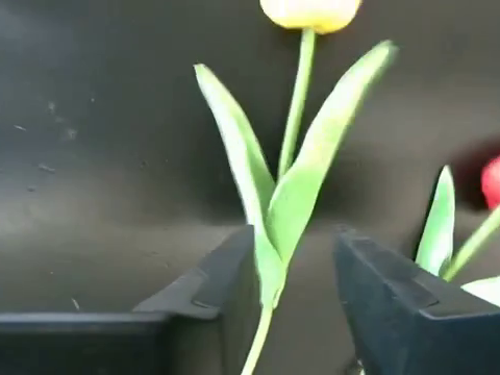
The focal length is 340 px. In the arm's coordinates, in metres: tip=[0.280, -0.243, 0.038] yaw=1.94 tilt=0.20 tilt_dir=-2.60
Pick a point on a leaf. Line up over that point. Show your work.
Leaf: at (272, 265)
Spot straight below the gripper: (299, 224)
Offset right in the image ~ -0.010 m
Offset up in the image ~ -0.015 m
Image right, in the arm's axes = (cos(yaw), sin(yaw)) = (cos(1.94), sin(1.94)) = (-0.361, 0.933)
Image up, in the arm's axes = (-sin(yaw), cos(yaw)) = (-0.933, -0.361)
Move = offset right * image right + offset up * image up = -0.010 * (-0.361, 0.933) + (-0.015) * (-0.933, -0.361) = (0.018, -0.004) m
Target = tip + move = (0.280, -0.243) + (0.018, -0.004) = (0.298, -0.247) m
Length of the move = sqrt(0.018**2 + (-0.004)**2) = 0.018 m
Lined up already (within 0.02 m)? 0.018 < 0.02, so yes
